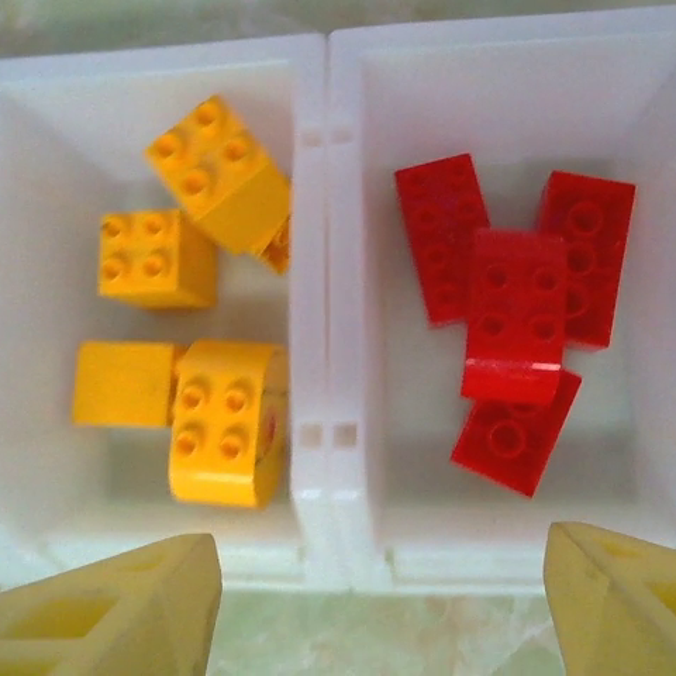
Suppose the image is cut down the middle and the two halves trade places. Would the red arched lego at (518, 268) then sit in the right-hand half?
=> no
If the red plastic brick at (506, 442) and the orange-yellow plastic brick at (231, 407) were packed in a box in reverse order from how the photo shows them, which side would the red plastic brick at (506, 442) be on, right or left?
=> left
Swiping on a touchscreen showing this image from the orange-yellow plastic brick at (231, 407) straight over to the red arched lego at (518, 268), would the swipe go right or left?
=> right
To centre the studs-up red brick at (585, 210), which direction would be productive to pan, left or right?
=> right
Nudging the studs-up red brick at (585, 210) sideways with fingers on its right side in the camera's view: toward the gripper or away from the gripper?
=> toward the gripper
After rotating the image 180 degrees, would the red plastic brick at (506, 442) be shown lower than the red arched lego at (518, 268)?
=> no
